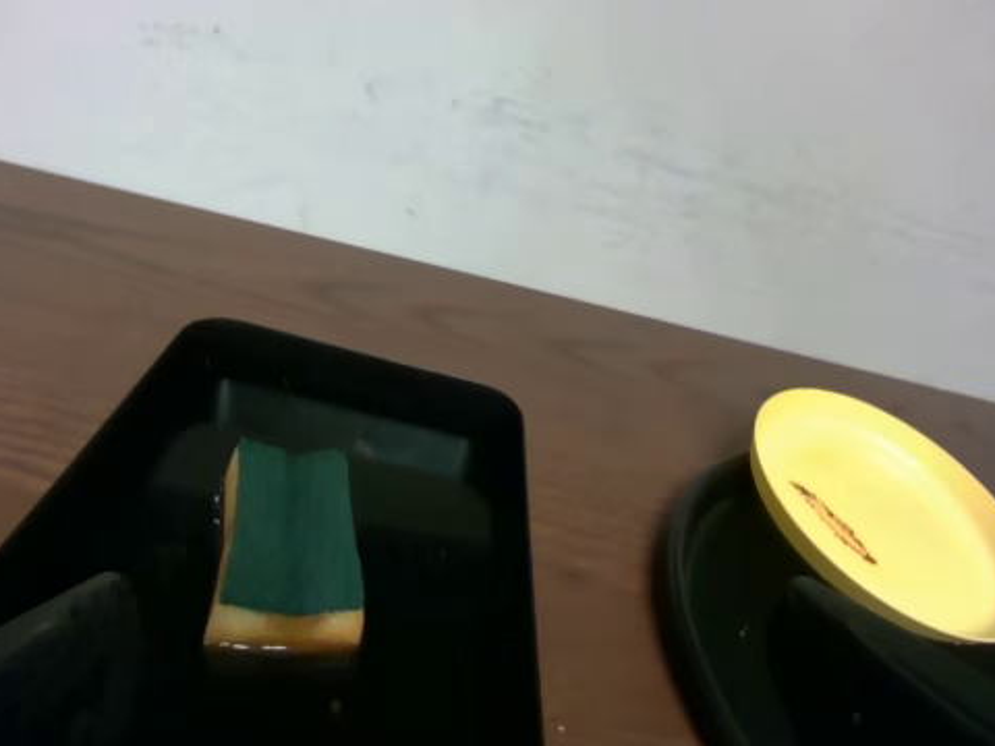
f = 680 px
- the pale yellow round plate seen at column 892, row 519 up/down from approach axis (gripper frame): down 196 mm
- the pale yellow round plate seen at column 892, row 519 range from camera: 422 mm
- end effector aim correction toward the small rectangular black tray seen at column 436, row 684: left 8 mm, down 150 mm
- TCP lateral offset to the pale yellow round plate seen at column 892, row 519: right 275 mm
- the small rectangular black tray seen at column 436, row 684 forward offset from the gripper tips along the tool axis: 110 mm
